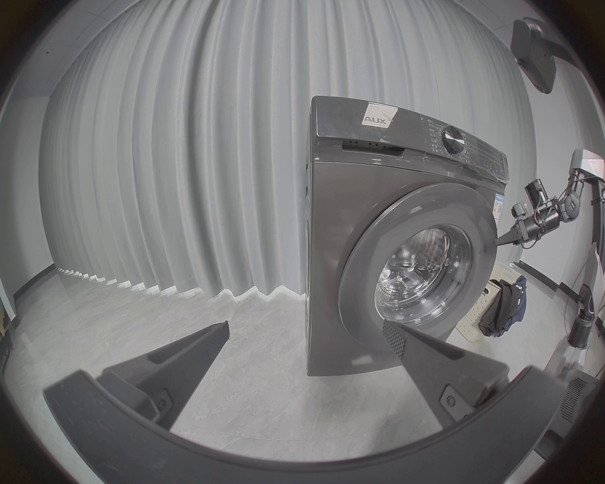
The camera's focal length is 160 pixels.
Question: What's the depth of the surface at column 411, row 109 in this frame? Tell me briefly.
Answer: I'd estimate 60.2 centimeters.

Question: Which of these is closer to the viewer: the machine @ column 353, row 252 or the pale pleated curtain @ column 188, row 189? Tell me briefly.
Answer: the machine

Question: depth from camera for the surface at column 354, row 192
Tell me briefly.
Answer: It's roughly 28.6 centimeters from the lens.

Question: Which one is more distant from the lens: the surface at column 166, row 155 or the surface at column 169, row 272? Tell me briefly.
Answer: The more distant is the surface at column 169, row 272.

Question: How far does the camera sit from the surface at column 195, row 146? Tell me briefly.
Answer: Roughly 67.1 centimeters from the viewpoint.

